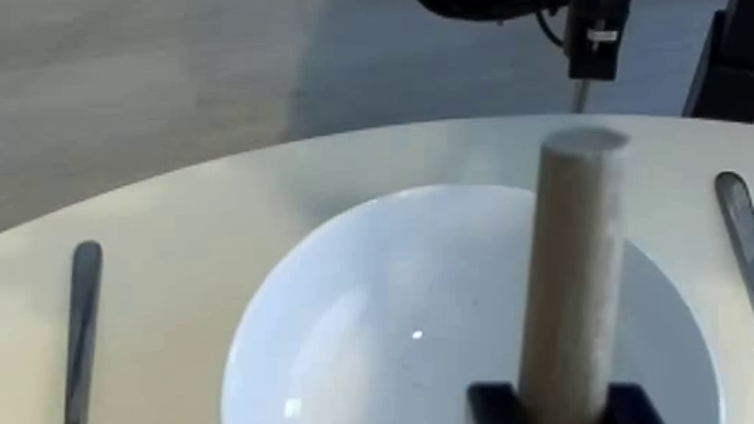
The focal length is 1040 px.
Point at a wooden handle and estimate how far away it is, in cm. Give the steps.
Location: (579, 238)
Endpoints: (524, 334), (612, 342)
Apparent span = sqrt((612 - 524)**2 + (342 - 334)**2) = 88 px
Real span ~ 1.3 cm
Distance = focal length * real span / apparent span = 1040 * 1.3 / 88 = 15.4 cm
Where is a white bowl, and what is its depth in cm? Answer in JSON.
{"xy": [378, 327], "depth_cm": 41.8}
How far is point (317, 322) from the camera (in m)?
0.409
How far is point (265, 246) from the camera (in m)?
0.469
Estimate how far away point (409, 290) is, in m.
0.420
